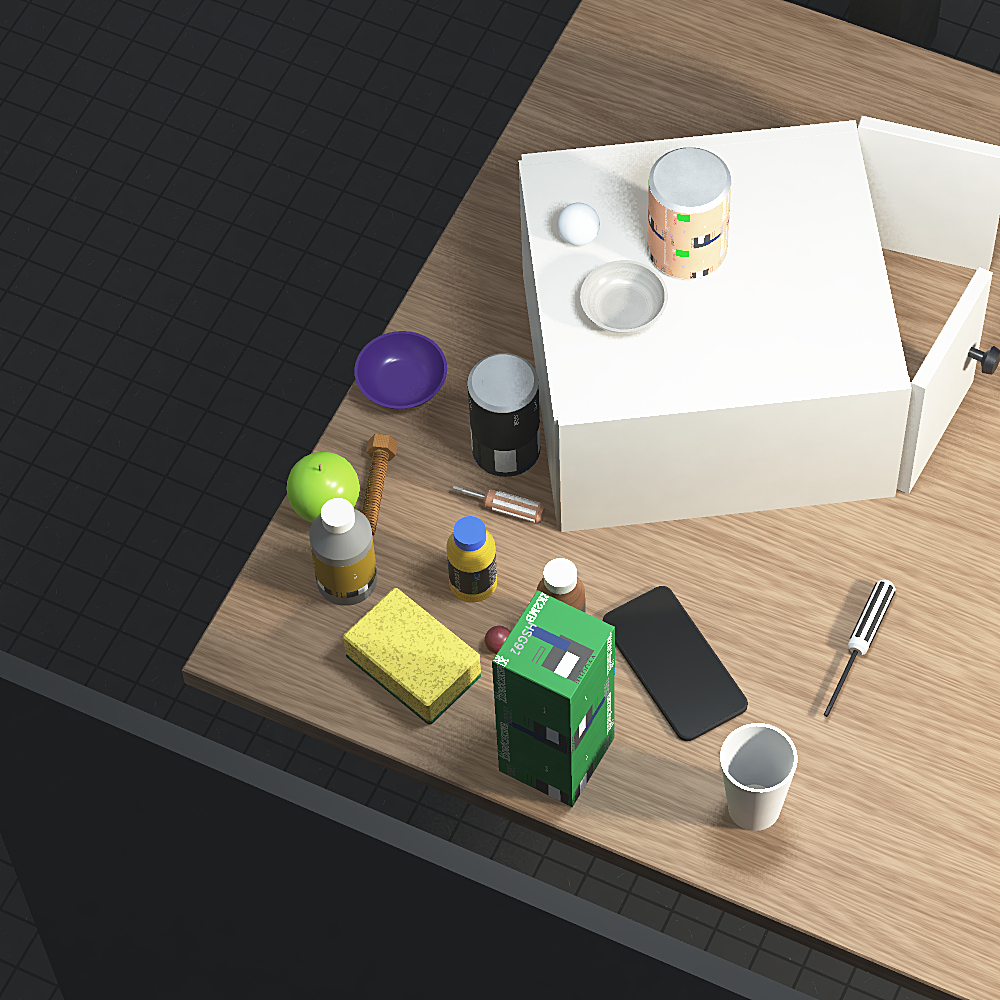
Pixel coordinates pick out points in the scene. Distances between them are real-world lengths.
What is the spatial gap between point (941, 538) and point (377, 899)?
81.2 centimetres

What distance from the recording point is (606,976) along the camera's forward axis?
7.594 ft

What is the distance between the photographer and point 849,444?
290.8cm

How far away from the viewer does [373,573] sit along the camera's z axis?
293.9cm

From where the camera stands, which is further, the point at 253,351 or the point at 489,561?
the point at 253,351

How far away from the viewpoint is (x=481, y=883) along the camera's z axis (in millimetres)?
2278

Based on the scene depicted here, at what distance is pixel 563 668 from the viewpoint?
2674 mm

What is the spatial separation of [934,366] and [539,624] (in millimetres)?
451

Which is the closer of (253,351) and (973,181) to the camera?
(973,181)

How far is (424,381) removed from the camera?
10.091 ft

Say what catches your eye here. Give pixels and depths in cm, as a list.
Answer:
- bowl (624,296): 289.5 cm
- bottle (471,560): 289.1 cm

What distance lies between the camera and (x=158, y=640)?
3.989 meters

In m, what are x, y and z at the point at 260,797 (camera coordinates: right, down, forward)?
(-0.177, 0.220, 2.337)

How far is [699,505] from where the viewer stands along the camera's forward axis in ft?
9.753

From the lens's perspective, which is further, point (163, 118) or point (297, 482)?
point (163, 118)

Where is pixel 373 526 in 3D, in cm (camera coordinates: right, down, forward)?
(-11.9, 2.5, 297.9)

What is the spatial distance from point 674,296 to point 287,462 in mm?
1307

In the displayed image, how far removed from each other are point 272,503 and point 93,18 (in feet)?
2.840
